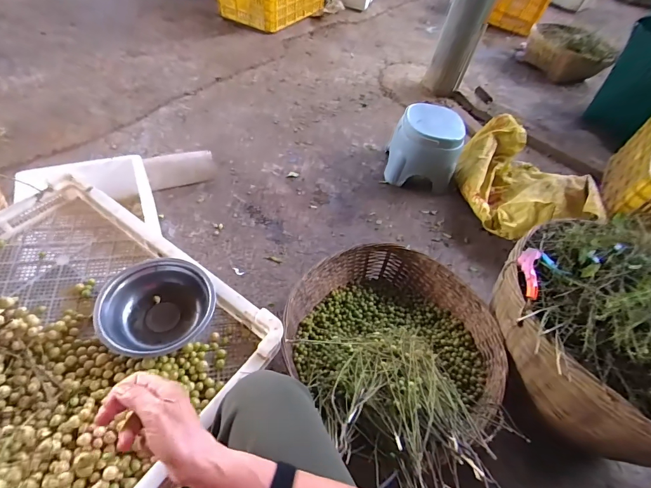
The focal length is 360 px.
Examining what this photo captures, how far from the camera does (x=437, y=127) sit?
1.11 m

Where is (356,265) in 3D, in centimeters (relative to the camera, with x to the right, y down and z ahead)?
(7.8, 5.4, 91.2)

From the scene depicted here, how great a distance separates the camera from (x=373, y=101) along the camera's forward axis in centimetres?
145.1

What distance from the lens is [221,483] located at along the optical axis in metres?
0.32

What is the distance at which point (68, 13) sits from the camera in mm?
1644

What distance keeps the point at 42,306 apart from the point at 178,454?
1.430 ft

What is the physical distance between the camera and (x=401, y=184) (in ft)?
3.91

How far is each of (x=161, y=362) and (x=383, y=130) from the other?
3.693ft

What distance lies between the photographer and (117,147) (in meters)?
1.21

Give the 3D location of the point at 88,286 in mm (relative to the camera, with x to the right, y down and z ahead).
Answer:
(-401, 73, 613)

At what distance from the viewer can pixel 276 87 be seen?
1.48 metres

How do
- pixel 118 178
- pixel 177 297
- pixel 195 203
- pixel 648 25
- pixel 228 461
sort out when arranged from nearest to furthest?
pixel 228 461 → pixel 177 297 → pixel 118 178 → pixel 195 203 → pixel 648 25

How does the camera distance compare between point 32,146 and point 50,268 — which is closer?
point 50,268

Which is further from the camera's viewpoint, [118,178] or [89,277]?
[118,178]

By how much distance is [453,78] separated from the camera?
1.42m

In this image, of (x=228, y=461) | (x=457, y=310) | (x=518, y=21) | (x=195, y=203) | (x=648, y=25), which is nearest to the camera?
(x=228, y=461)

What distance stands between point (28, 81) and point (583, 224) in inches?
70.81

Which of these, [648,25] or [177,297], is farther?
[648,25]

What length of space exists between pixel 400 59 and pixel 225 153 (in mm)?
937

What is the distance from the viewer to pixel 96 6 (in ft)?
5.67

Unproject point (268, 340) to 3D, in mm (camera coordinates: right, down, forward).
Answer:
(-90, 153, 572)

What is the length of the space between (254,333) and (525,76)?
1605 mm

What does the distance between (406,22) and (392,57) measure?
39.3 cm
